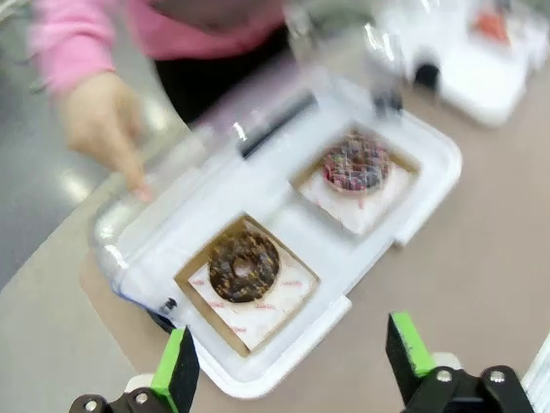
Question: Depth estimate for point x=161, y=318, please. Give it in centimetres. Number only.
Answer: 38.7

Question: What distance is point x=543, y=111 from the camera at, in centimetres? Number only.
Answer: 51.4

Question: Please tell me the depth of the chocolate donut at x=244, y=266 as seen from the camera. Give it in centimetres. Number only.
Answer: 43.2

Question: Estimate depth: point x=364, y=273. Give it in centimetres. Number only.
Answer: 42.4

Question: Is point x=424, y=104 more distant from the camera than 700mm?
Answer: No

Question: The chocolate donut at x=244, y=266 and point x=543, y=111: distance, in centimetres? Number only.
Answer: 61.4

